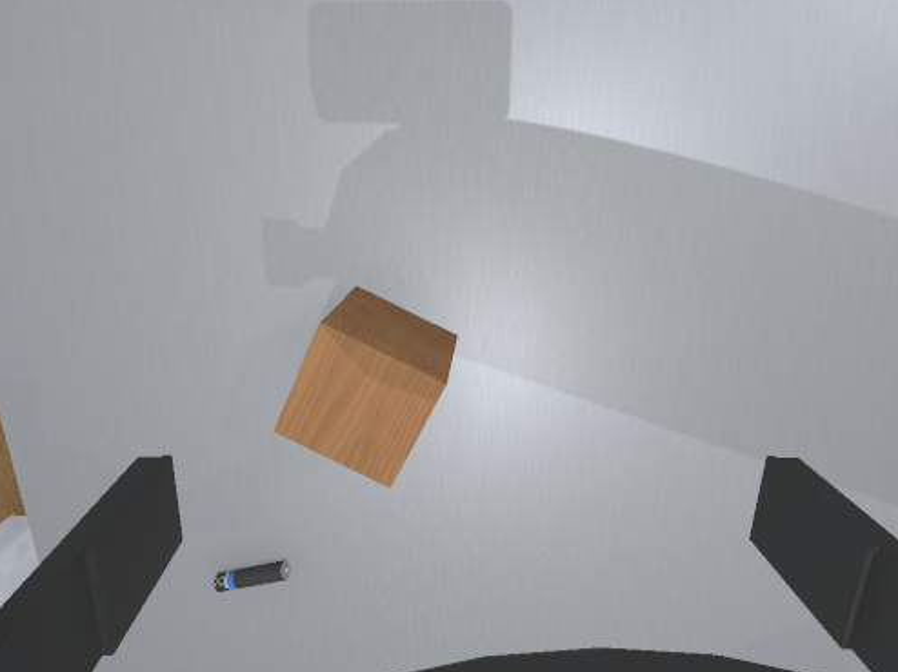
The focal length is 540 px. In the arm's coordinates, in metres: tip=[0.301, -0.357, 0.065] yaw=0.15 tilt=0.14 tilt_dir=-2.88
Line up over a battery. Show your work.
Battery: pixel (251, 576)
Going straight down, the gripper lands at: (490, 280)
Gap right in the picture ≈ -0.127 m
Gap up in the picture ≈ -0.178 m
Picture right, in the arm's axes = (cos(yaw), sin(yaw)) = (cos(0.15), sin(0.15)) = (0.989, 0.149)
Picture up, in the arm's axes = (-sin(yaw), cos(yaw)) = (-0.149, 0.989)
Move = gap right · picture right + gap up · picture up = -0.127 · (0.989, 0.149) + (-0.178) · (-0.149, 0.989) = (-0.099, -0.195) m
New position = tip + move = (0.301, -0.357) + (-0.099, -0.195) = (0.202, -0.552) m
Distance to move = √((-0.099)² + (-0.195)²) = 0.219 m
Lined up before the move (within 0.02 m)? 0.219 ≥ 0.02, so no
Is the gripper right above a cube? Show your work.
Cube: pixel (368, 385)
Going straight down, the gripper lands at: (490, 280)
Gap right in the picture ≈ -0.045 m
Gap up in the picture ≈ -0.032 m
Picture right, in the arm's axes = (cos(yaw), sin(yaw)) = (cos(0.15), sin(0.15)) = (0.989, 0.149)
Picture up, in the arm's axes = (-sin(yaw), cos(yaw)) = (-0.149, 0.989)
Move = gap right · picture right + gap up · picture up = -0.045 · (0.989, 0.149) + (-0.032) · (-0.149, 0.989) = (-0.040, -0.038) m
New position = tip + move = (0.301, -0.357) + (-0.040, -0.038) = (0.261, -0.395) m
Distance to move = √((-0.040)² + (-0.038)²) = 0.055 m
Lined up (within 0.02 m)? 0.055 ≥ 0.02, so no
